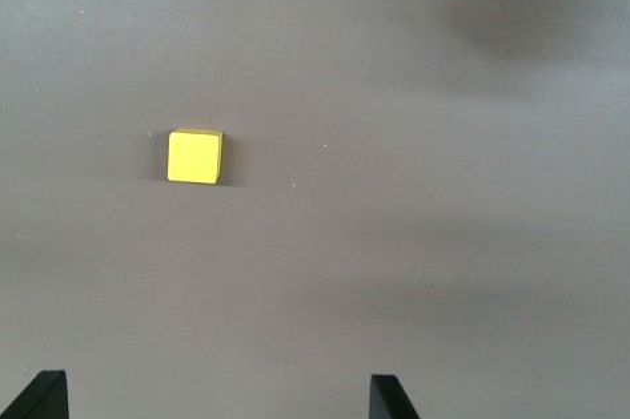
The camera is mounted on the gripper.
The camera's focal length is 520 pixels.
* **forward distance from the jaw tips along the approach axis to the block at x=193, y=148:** 36.4 cm.
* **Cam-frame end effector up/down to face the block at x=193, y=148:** Up.
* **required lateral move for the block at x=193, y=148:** Left.
